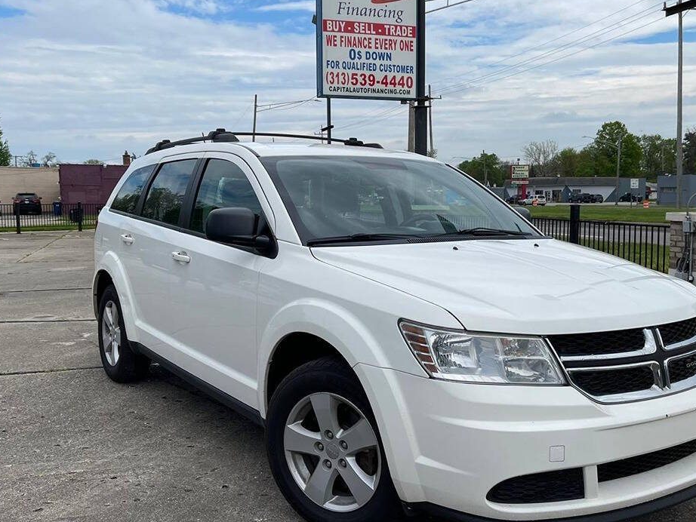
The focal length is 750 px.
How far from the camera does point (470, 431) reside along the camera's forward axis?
2593mm

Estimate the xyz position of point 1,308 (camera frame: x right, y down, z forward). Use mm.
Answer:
(-4415, 601, 9625)

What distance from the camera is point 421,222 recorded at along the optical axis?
403 cm

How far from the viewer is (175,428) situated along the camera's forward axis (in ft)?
15.5

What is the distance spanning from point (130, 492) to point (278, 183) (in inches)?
68.1

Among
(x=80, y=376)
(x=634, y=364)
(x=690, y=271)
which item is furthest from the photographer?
(x=690, y=271)

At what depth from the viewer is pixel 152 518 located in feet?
11.3

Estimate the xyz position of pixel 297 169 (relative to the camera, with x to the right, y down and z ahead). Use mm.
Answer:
(-280, -505, 4107)

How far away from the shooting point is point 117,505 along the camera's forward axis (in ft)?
11.8

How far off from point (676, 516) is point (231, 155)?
9.85 ft

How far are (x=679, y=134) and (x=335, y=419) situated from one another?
143 ft

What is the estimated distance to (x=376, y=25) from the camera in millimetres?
14498

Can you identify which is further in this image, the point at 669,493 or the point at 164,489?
the point at 164,489

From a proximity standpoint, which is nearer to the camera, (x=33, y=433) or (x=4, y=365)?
(x=33, y=433)

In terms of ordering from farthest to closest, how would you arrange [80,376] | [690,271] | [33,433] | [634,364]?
[690,271]
[80,376]
[33,433]
[634,364]

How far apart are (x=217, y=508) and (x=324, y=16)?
12.2 metres

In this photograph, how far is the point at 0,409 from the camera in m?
5.17

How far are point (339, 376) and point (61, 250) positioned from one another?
18085mm

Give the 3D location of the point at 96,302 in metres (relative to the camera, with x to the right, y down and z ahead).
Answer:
(-2.01, 0.33, 6.00)

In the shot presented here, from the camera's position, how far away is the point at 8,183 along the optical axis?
7092 centimetres

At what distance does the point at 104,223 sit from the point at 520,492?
4.26m

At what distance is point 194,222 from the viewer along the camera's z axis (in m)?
4.50
